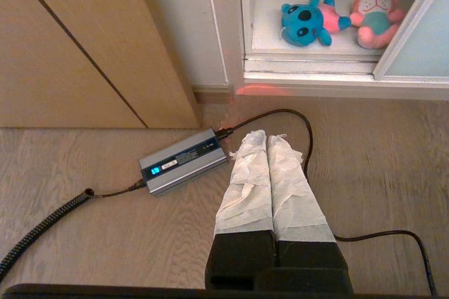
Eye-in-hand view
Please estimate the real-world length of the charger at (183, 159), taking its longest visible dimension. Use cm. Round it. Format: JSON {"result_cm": 23}
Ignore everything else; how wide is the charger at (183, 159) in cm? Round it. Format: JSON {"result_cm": 11}
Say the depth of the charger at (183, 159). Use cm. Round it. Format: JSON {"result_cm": 75}
